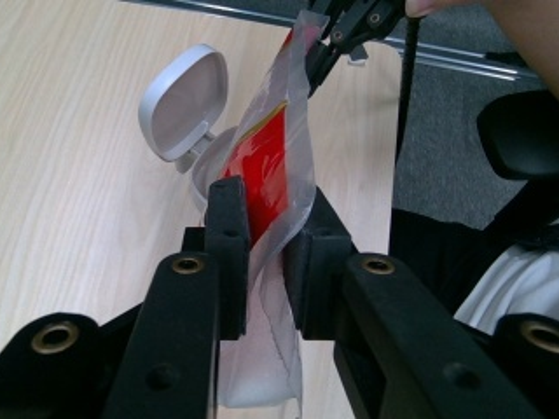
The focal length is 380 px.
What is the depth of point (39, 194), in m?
0.39
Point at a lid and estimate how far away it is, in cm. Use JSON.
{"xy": [182, 102], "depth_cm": 25.7}
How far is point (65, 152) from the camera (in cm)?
41.0
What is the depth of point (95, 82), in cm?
44.0
